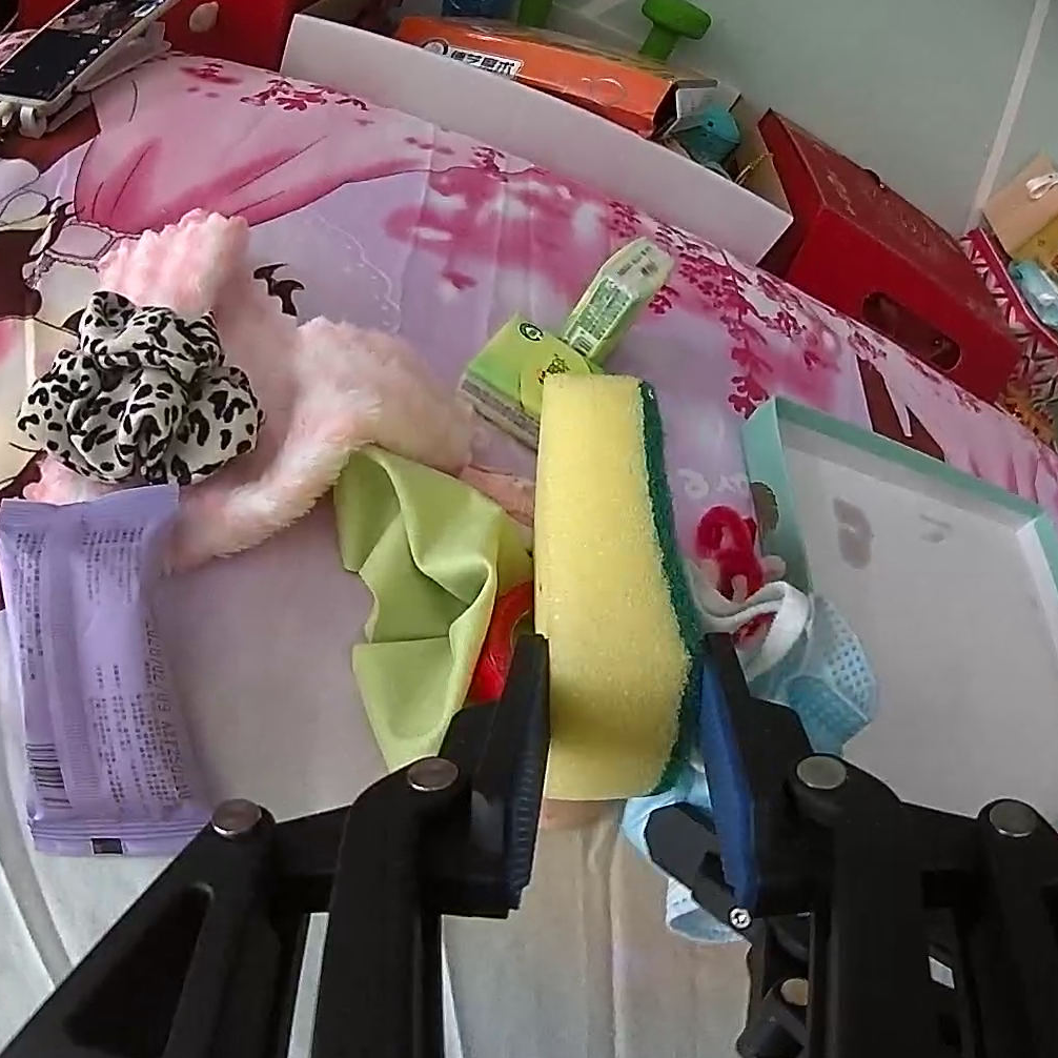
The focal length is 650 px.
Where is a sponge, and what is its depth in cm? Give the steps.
Pixel: (616, 611)
Edge pixels: (535, 590), (687, 581)
Span in pixels = √((687 − 535)² + (590 − 581)²) = 152 px
True span ≈ 3.1 cm
Distance from the camera = focal length × true span ÷ span in pixels = 650 × 3.1 ÷ 152 = 13.3 cm
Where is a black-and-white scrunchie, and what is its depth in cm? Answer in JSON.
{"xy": [143, 403], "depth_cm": 13.8}
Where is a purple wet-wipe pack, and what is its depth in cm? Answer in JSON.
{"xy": [114, 777], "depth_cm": 11.3}
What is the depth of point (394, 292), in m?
0.27
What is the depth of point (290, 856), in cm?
6.6
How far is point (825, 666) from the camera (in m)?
0.13
